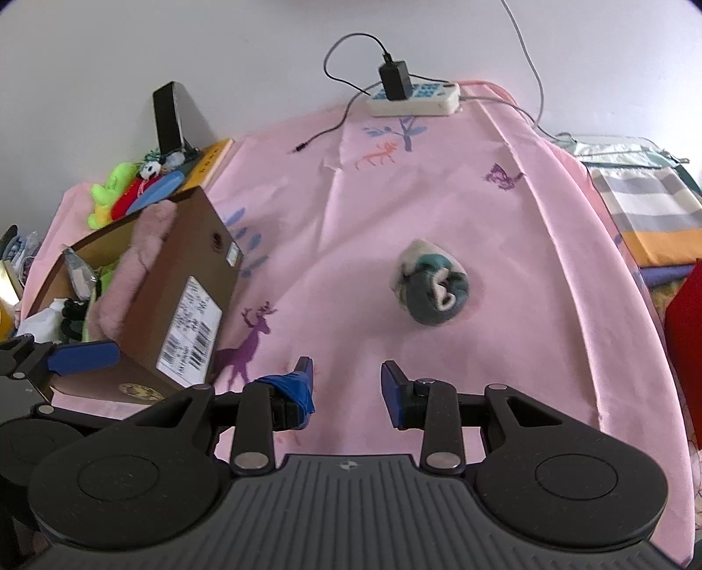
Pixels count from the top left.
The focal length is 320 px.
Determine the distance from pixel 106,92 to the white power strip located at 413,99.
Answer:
72.2 cm
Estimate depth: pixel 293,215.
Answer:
41.4 cm
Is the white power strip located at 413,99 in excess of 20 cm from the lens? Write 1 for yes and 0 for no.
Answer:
1
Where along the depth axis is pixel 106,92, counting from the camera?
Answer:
52.5 cm
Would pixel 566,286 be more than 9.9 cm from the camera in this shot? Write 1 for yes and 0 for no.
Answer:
1
